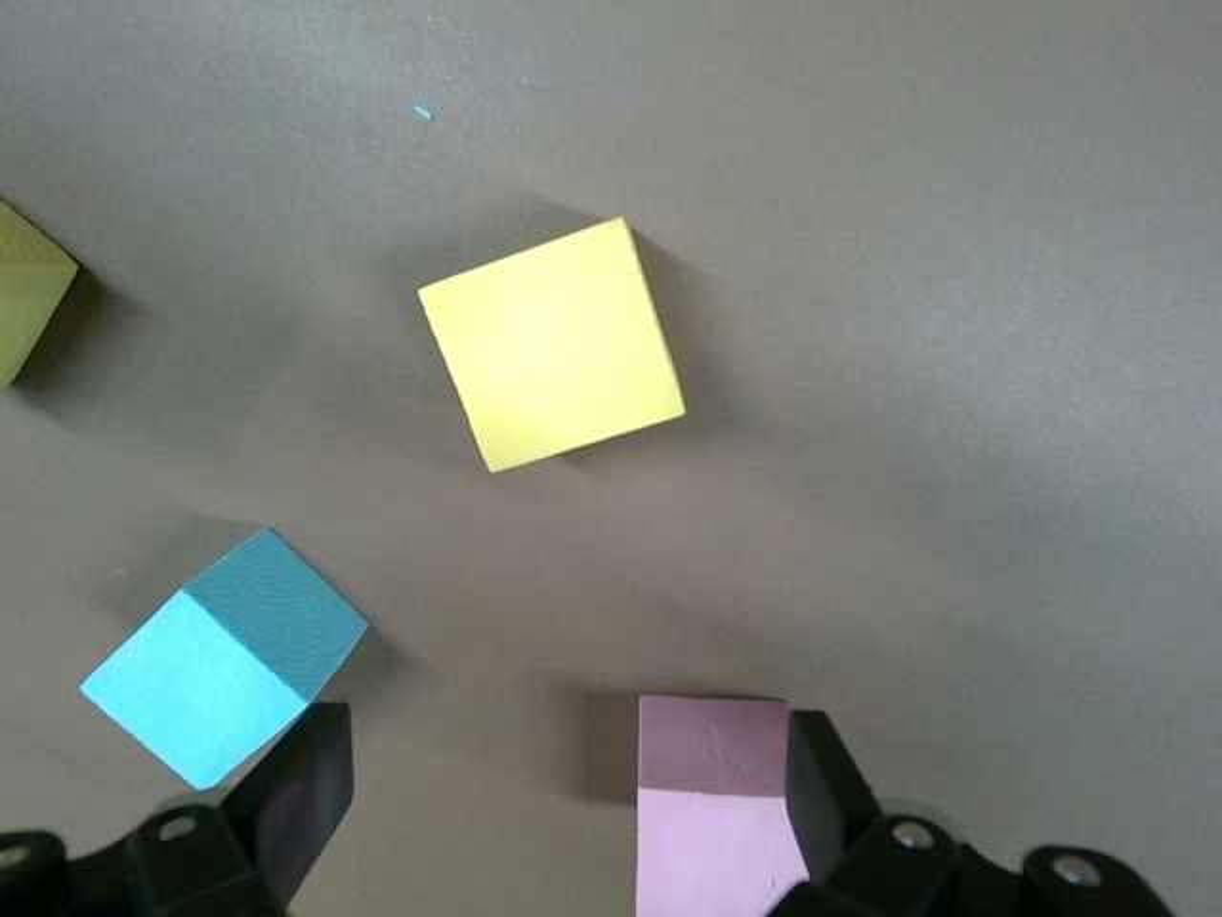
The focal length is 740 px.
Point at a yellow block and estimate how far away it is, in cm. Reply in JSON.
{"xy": [548, 335], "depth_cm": 21.7}
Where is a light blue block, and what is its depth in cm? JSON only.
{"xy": [249, 640], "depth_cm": 25.8}
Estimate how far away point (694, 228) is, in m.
0.26
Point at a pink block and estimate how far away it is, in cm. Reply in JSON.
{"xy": [718, 854], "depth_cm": 26.6}
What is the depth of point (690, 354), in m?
0.28
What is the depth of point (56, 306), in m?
0.28
